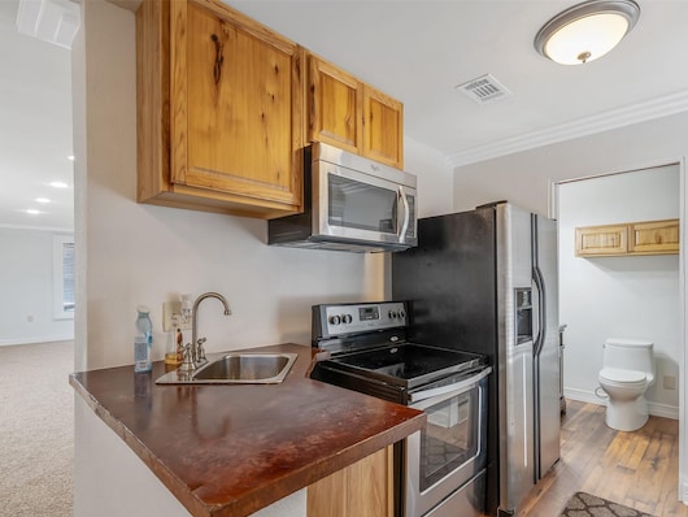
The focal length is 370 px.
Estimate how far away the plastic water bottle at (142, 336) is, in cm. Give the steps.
Edge pixels: (144, 308), (141, 372)
Physical span ≈ 24.1 cm
Span in the image = √((144 - 141)² + (372 - 308)²) = 64 px
Distance from the camera = focal length × physical span / span in the image = 370 × 24.1 / 64 = 139.3 cm
